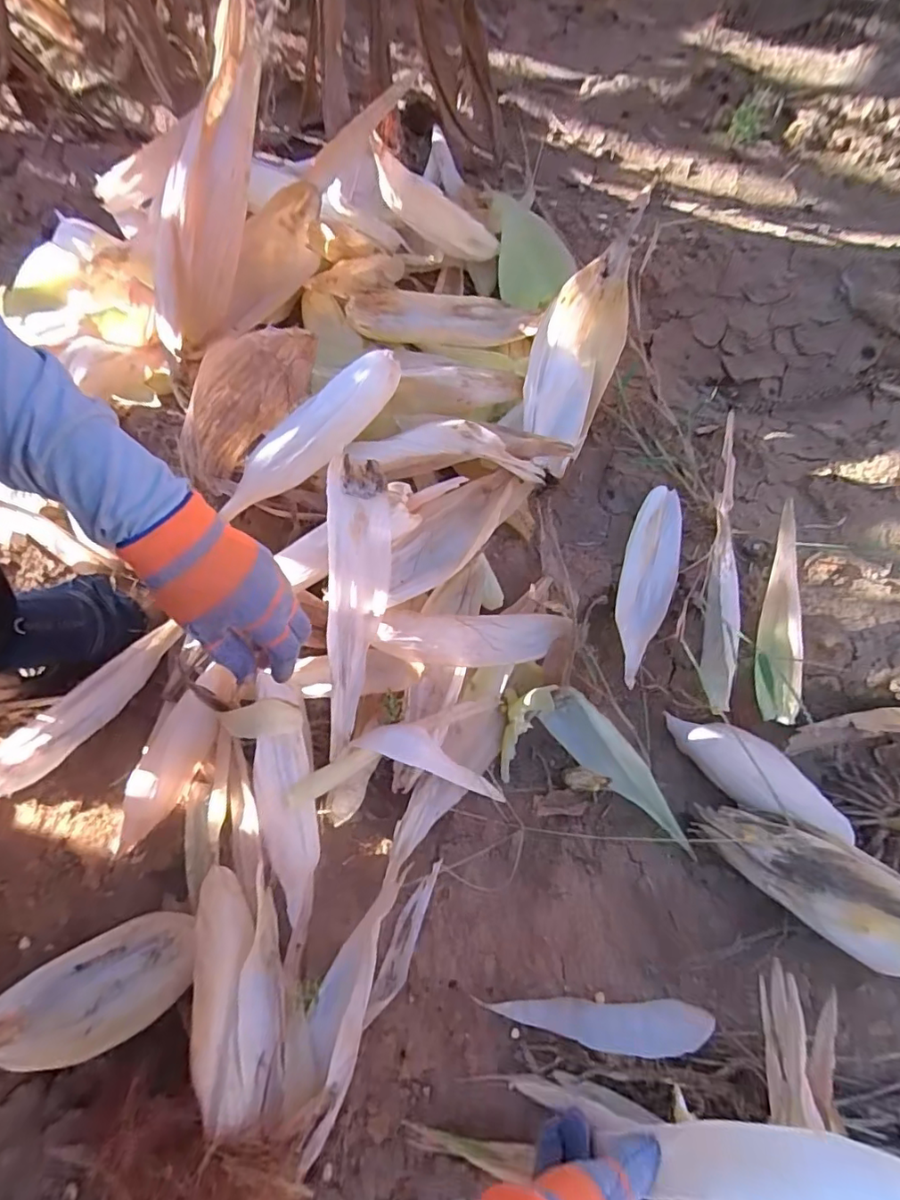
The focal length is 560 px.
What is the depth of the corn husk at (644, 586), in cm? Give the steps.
Endpoints: (667, 487), (627, 687)
Real size ~ 20.5 cm
Size in the image = sqrt((667 - 627)**2 + (687 - 487)**2) = 204 px
Depth = focal length * real size / size in the image = 560 * 20.5 / 204 = 56.3 cm
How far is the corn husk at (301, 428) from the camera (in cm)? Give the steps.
Endpoints: (220, 516), (396, 358)
Real size ~ 21.5 cm
Size in the image = sqrt((396 - 220)**2 + (516 - 358)**2) = 237 px
Depth = focal length * real size / size in the image = 560 * 21.5 / 237 = 50.8 cm
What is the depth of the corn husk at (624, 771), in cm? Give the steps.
Endpoints: (548, 709), (691, 853)
Real size ~ 20.2 cm
Size in the image = sqrt((691 - 548)**2 + (853 - 709)**2) = 203 px
Depth = focal length * real size / size in the image = 560 * 20.2 / 203 = 55.7 cm
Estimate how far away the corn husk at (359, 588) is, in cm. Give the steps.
Endpoints: (343, 453), (343, 749)
Real size ~ 25.2 cm
Size in the image = 749 - 453 = 296 px
Depth = focal length * real size / size in the image = 560 * 25.2 / 296 = 47.7 cm
